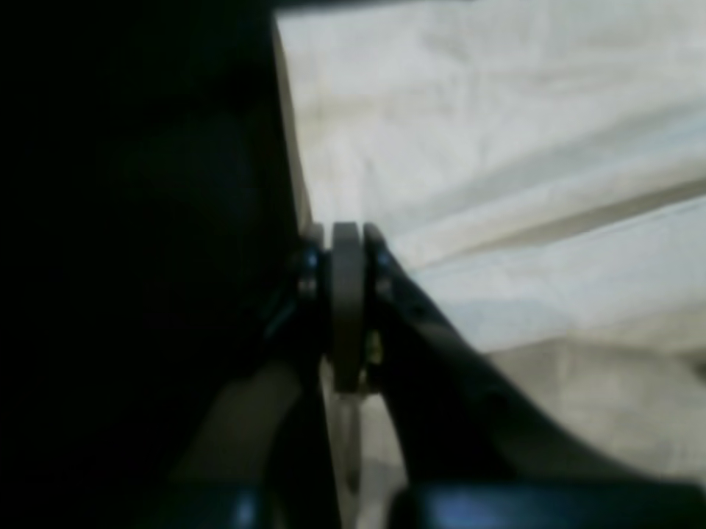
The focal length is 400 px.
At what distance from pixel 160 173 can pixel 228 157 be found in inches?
1.09

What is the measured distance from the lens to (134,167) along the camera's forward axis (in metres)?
0.154

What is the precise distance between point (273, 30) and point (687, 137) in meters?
0.155

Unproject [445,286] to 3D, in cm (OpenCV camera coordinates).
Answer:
(3.3, 0.8, 14.4)

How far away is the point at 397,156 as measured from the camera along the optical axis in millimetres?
150

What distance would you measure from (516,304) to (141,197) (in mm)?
149

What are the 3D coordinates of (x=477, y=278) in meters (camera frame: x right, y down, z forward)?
(0.045, 0.005, 0.147)

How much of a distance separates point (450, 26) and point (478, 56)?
0.59 inches

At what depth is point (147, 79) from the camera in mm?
151

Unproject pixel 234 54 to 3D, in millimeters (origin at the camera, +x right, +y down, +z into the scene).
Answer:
(-45, -79, 149)

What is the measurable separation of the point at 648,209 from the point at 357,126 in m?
0.112

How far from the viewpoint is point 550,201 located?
150mm

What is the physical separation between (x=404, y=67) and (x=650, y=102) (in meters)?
0.089

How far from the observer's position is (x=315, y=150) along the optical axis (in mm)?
150

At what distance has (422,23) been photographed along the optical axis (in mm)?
146

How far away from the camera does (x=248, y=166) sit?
153 millimetres

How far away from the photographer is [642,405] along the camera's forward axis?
15.7 centimetres

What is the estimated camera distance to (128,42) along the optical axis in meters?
0.149
